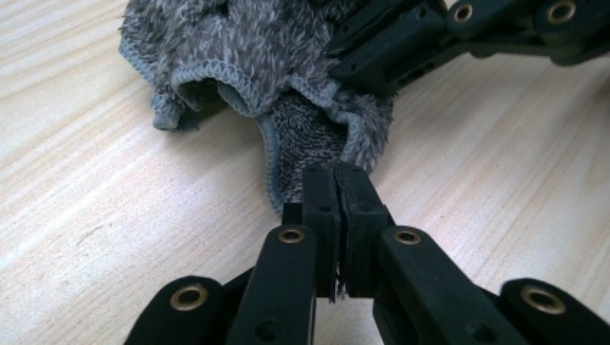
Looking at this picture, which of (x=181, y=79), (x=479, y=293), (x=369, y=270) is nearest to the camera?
(x=479, y=293)

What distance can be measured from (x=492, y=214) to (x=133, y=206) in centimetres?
13.3

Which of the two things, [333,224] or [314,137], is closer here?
[333,224]

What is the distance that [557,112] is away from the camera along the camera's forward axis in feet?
0.47

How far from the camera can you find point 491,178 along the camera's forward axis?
12.5 cm

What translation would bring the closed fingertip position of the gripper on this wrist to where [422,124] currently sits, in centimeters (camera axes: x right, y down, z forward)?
(4.1, -2.8, 2.1)

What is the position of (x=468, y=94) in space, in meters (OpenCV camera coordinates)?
(0.075, -0.036, 0.143)

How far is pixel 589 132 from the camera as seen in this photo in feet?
0.45

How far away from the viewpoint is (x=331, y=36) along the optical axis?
0.12m

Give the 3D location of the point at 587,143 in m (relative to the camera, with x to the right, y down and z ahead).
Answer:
(0.124, -0.013, 0.136)

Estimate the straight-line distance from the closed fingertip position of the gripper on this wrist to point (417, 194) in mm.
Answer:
34

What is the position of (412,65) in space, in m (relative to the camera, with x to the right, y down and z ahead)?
(0.036, -0.036, 0.104)

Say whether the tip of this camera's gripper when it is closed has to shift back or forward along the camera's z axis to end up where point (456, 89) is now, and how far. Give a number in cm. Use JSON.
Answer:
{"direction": "forward", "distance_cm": 3.1}

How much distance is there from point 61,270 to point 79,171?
0.117ft

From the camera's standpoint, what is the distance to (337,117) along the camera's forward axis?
0.10 m

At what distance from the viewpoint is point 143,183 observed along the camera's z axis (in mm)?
115

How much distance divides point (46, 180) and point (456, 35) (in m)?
0.15

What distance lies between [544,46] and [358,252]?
69 millimetres

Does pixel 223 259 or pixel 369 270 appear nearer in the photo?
pixel 369 270

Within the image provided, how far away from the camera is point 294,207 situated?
0.08 meters

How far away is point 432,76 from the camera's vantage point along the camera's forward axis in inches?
5.76

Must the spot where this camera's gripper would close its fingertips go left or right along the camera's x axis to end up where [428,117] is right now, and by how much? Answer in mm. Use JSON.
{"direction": "right", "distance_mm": 44}

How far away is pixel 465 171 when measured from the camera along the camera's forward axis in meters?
0.13

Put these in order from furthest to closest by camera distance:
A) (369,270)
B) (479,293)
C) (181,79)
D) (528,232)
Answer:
(528,232) → (181,79) → (369,270) → (479,293)

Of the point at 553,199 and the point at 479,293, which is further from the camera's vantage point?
the point at 553,199

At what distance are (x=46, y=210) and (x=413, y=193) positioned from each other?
0.13 meters

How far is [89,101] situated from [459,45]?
0.14 meters
